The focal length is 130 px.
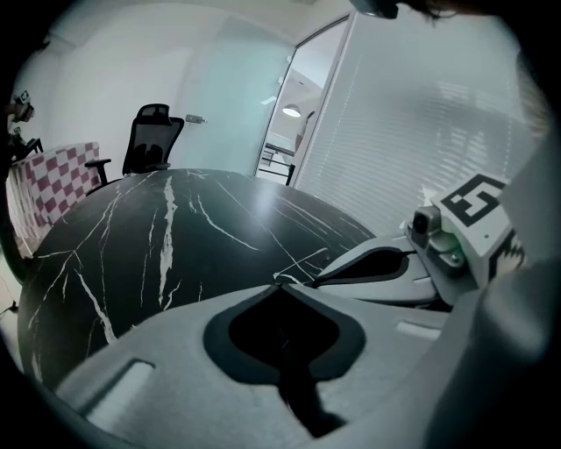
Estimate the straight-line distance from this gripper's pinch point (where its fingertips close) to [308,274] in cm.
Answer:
7.2

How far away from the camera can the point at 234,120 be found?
1.24 metres

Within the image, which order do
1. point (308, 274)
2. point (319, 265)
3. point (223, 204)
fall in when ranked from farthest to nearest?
1. point (223, 204)
2. point (319, 265)
3. point (308, 274)

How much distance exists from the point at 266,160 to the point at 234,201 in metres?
1.96

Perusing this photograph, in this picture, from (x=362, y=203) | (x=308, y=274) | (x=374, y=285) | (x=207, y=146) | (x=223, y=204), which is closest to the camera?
(x=374, y=285)

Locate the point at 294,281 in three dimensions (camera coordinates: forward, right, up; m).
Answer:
(0.156, 0.018, -0.074)

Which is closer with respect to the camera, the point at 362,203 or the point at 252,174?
the point at 362,203

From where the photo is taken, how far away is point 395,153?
1.282 feet

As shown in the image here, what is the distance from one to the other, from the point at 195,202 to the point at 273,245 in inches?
7.32

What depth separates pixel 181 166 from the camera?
123.4 cm

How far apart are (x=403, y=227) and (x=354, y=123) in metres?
0.55

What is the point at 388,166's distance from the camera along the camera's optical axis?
421 mm

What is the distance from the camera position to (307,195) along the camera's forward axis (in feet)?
1.96

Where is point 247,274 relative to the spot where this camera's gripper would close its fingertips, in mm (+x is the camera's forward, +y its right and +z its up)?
(35, -46, -7)

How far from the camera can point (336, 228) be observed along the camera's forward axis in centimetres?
35.0

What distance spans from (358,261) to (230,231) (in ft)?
0.59

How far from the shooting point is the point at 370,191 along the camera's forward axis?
0.49 meters

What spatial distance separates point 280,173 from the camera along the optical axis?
2.25 meters

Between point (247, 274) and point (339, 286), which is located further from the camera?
point (247, 274)

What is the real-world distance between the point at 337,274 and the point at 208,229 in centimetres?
18.6

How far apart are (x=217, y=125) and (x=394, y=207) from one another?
1.71 meters

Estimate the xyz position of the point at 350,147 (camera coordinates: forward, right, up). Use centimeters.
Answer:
(56.5, 34.9, 37.5)

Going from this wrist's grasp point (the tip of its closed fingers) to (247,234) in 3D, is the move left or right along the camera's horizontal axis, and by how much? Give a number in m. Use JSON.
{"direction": "left", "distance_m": 0.061}

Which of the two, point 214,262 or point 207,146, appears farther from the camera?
point 207,146

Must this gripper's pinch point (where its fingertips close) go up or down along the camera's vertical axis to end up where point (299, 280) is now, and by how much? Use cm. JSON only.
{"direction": "down", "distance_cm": 2.0}

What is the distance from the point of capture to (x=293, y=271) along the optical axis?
170 mm

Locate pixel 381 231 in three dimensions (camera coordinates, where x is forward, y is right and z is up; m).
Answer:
(0.447, 0.399, -0.037)
